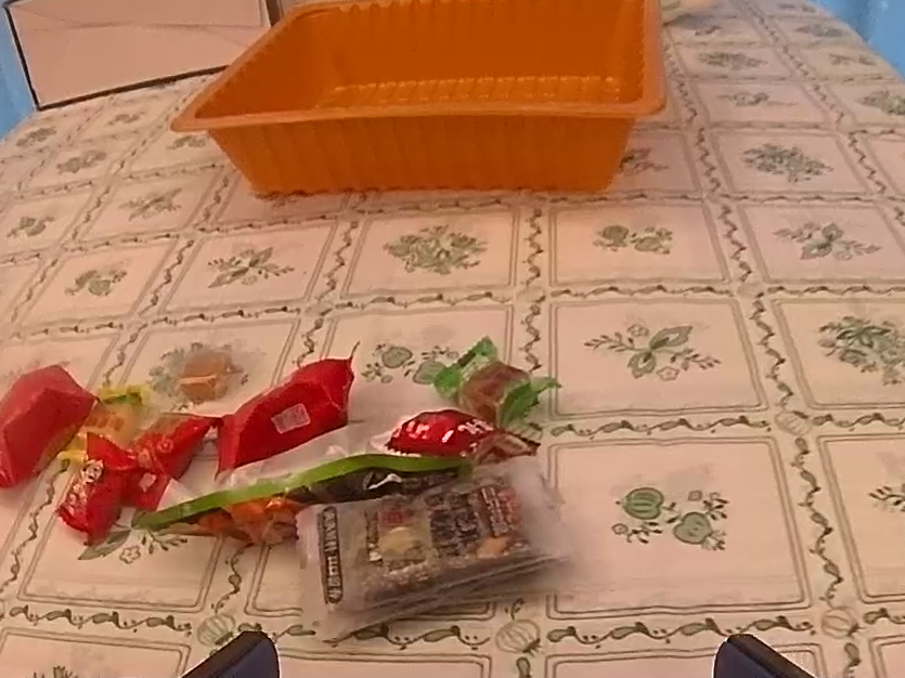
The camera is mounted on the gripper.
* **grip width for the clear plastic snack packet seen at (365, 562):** 0.038m.
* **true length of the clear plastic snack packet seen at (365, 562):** 0.084m.
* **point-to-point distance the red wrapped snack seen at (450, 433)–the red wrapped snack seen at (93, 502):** 0.143m.
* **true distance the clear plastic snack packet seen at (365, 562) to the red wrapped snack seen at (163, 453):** 0.108m.
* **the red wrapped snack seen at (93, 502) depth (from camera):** 0.286m.
